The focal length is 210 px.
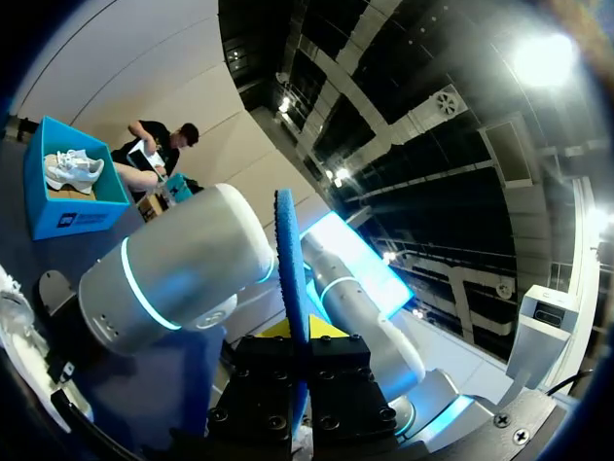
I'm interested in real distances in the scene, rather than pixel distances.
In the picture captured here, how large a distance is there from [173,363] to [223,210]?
601mm

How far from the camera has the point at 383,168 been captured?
207.90 inches

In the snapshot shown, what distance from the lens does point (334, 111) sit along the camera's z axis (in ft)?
16.705

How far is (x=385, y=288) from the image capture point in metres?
1.433

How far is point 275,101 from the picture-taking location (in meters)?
6.542

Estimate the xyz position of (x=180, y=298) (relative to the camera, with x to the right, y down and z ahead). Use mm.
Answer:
(-96, 51, 129)

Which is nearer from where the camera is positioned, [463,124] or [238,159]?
[238,159]

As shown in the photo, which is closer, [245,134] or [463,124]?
[245,134]

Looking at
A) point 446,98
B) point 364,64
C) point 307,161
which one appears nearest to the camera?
point 446,98

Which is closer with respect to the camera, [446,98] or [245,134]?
[245,134]

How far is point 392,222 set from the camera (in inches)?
246.95

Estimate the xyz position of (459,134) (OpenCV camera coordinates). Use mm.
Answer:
(3073, -1959, 2967)

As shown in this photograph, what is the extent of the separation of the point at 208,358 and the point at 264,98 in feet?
25.735

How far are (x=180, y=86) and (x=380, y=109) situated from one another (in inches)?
164.93

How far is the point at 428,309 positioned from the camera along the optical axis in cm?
645.7

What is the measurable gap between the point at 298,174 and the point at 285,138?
562.3 cm

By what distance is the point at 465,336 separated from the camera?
5179mm

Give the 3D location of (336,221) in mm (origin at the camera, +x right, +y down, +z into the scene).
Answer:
(260, -83, 1827)

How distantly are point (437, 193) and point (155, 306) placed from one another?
541.3 centimetres

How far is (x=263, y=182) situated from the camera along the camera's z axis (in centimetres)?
222.4

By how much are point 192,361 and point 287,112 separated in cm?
765.5

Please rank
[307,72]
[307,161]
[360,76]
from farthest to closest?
1. [307,161]
2. [307,72]
3. [360,76]

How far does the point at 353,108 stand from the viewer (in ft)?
15.013
